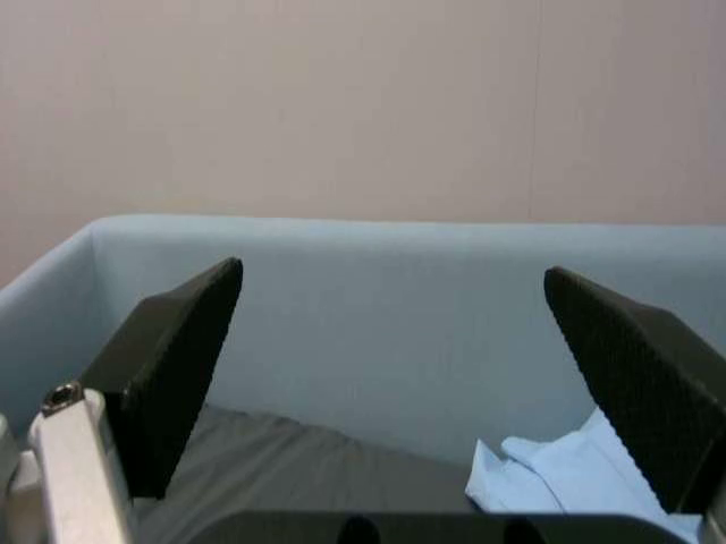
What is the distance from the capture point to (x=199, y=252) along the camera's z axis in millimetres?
565

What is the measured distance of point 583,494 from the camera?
1.749 ft

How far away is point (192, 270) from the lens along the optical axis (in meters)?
0.586

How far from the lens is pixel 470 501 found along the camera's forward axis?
0.655 m

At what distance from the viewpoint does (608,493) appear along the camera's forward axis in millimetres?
528

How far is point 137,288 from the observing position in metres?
0.630

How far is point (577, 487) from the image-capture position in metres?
0.542

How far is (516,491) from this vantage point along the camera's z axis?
0.593 metres
